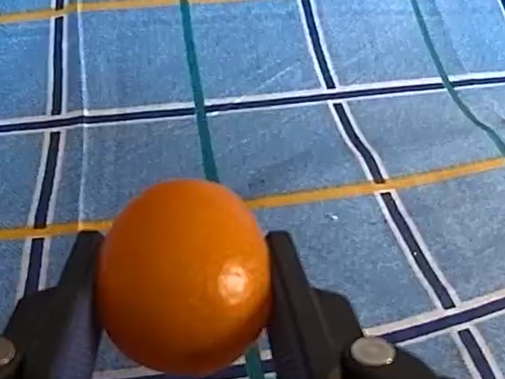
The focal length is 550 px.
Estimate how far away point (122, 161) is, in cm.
27.1
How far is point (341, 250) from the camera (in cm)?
21.4
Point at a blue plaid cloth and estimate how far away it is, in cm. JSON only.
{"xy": [412, 111], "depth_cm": 29.6}
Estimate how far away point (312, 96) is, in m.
0.31
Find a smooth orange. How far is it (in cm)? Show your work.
Position in the image: (186, 254)
Edges: (97, 276), (269, 276)
Size in pixels = 269 - 97 = 172 px
Physical size ~ 3.2 cm
Distance = focal length * physical size / size in pixels = 550 * 3.2 / 172 = 10.2 cm
